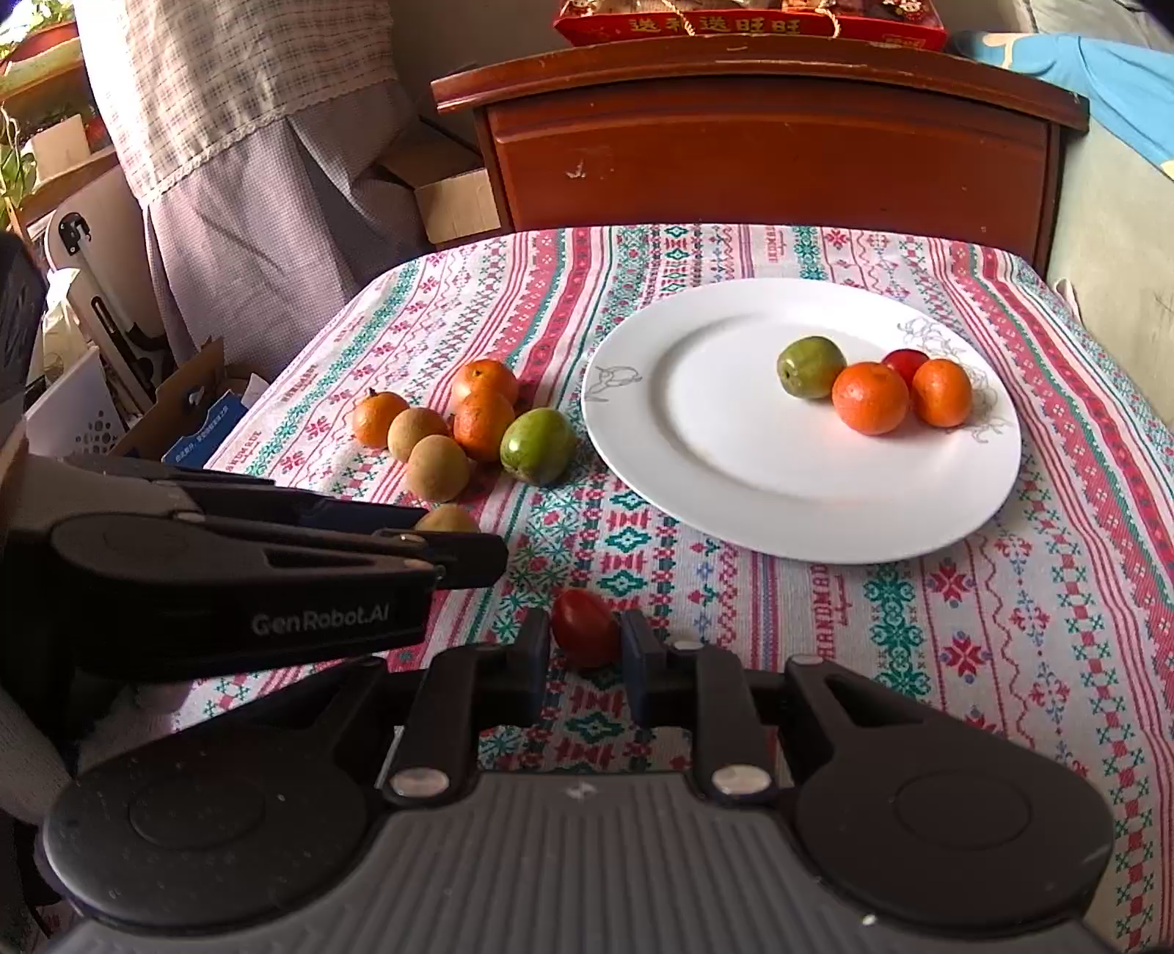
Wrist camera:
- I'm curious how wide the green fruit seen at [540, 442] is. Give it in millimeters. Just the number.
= 28
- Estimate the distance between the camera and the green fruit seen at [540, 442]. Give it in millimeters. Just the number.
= 217
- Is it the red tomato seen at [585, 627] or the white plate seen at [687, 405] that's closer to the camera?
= red tomato
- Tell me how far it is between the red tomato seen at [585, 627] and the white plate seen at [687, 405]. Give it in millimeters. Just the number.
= 132
